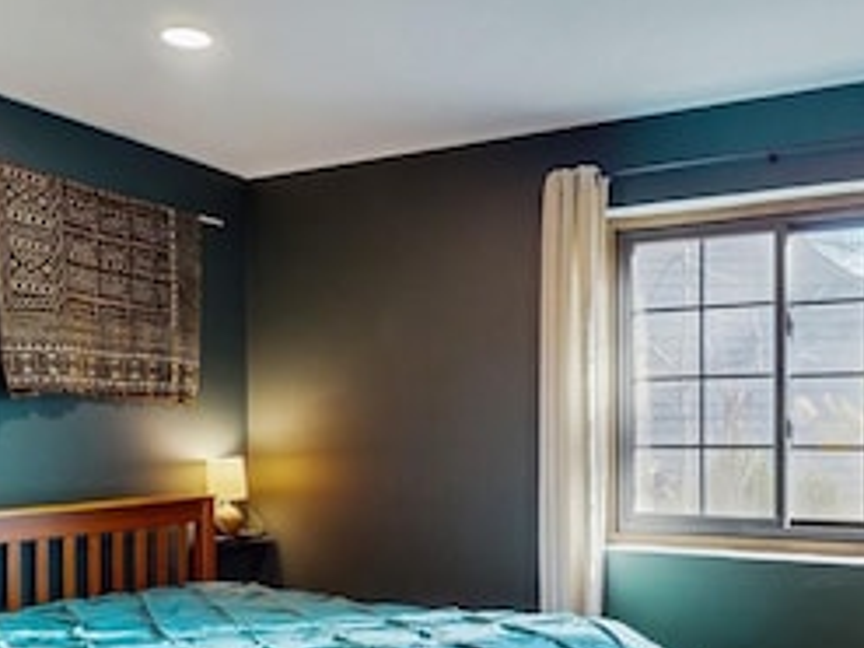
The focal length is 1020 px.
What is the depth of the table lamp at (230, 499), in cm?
466.8
